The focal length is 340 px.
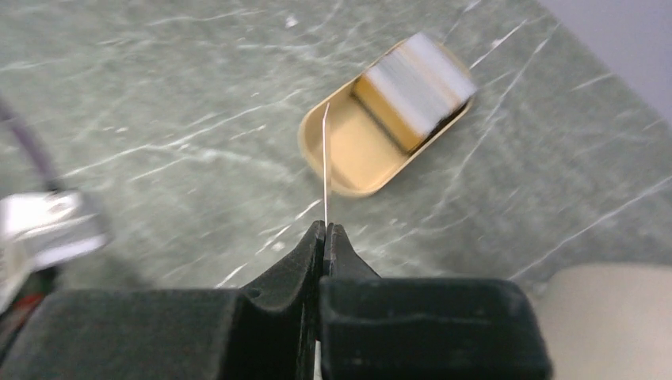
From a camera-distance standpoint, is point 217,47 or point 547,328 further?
point 217,47

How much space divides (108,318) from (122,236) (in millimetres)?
363

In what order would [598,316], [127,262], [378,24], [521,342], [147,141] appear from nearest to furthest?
[521,342] → [598,316] → [127,262] → [147,141] → [378,24]

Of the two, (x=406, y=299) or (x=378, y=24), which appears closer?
(x=406, y=299)

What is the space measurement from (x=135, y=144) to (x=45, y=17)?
18.1cm

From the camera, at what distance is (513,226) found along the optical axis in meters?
0.38

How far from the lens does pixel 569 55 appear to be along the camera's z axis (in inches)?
16.97

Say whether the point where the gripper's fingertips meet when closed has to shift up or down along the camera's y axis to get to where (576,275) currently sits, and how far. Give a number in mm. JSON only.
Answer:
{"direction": "down", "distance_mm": 49}

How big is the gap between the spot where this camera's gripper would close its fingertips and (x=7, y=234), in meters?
0.18

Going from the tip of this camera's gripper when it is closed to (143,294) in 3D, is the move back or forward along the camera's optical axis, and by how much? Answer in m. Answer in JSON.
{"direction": "back", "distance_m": 0.115}

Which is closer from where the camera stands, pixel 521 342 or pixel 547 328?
pixel 521 342

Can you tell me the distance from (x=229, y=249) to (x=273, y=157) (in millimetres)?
106

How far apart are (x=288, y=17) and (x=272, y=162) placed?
0.18 m

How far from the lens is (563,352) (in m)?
0.22

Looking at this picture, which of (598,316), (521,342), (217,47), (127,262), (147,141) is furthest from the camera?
(217,47)

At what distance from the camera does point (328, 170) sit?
364 mm

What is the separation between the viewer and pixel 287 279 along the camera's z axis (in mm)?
85

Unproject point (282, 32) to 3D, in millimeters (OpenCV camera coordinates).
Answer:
(-70, -182, 399)

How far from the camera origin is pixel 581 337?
22.0 cm

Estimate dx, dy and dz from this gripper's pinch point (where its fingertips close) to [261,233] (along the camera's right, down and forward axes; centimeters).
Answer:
(-7.6, 2.7, 20.0)

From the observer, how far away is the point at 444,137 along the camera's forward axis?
1.283 ft

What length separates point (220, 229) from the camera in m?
0.35

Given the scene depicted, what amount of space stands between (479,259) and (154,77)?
0.40 m

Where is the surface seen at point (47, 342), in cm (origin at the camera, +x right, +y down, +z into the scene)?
(-2.7, 1.4, 3.1)

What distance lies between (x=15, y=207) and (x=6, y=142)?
21.7cm

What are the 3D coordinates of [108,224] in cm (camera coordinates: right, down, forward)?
(-23.2, 3.6, 33.7)

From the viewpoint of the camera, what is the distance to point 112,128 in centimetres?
35.7
